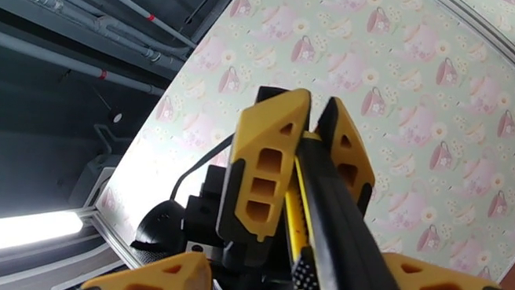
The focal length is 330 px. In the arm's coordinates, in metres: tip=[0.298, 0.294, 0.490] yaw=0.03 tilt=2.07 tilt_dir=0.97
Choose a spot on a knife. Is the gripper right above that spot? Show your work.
Knife: at (330, 227)
Going straight down, the gripper lands at: (304, 261)
Gap right in the image ≈ 0.013 m
Gap up in the image ≈ -0.019 m, after correcting for the viewing angle (in raw pixels, the point is above the landing spot)
Image right, in the arm's axes = (cos(yaw), sin(yaw)) = (cos(0.03), sin(0.03)) = (1.000, 0.030)
Image up, in the arm's axes = (-sin(yaw), cos(yaw)) = (-0.030, 1.000)
Move = gap right · image right + gap up · image up = 0.013 · (1.000, 0.030) + (-0.019) · (-0.030, 1.000) = (0.014, -0.019) m
Target = tip + move = (0.298, 0.294) + (0.014, -0.019) = (0.312, 0.275) m
Length of the move = √(0.014² + (-0.019)²) = 0.024 m
Lined up (within 0.02 m)? 0.024 ≥ 0.02, so no
